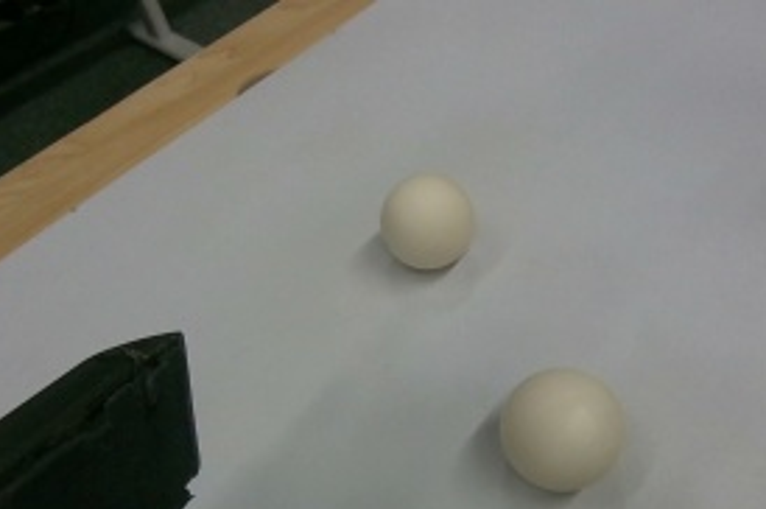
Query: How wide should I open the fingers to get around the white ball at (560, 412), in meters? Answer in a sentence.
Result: Width-wise, the white ball at (560, 412) comes in at 0.037 meters.
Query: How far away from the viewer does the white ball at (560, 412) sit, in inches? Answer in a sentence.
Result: The camera sees the white ball at (560, 412) at a depth of 7.3 inches.
